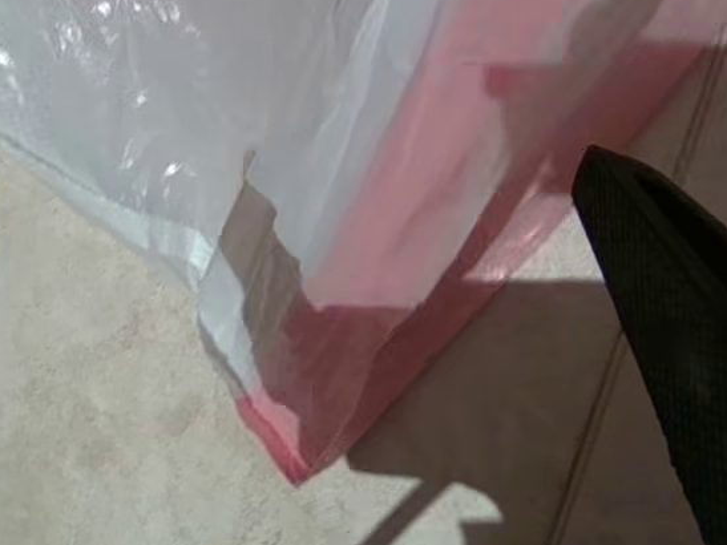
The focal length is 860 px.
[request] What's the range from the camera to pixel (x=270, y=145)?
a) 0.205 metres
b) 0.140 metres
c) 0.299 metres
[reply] a) 0.205 metres
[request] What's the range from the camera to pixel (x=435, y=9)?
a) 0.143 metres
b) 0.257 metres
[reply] a) 0.143 metres
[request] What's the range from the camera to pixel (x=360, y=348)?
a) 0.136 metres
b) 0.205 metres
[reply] b) 0.205 metres
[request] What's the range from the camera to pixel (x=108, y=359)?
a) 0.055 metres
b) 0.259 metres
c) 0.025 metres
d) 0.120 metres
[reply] b) 0.259 metres
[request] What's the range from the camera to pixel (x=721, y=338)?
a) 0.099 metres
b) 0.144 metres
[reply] a) 0.099 metres
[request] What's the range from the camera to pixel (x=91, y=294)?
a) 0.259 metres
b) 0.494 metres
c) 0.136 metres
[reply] a) 0.259 metres
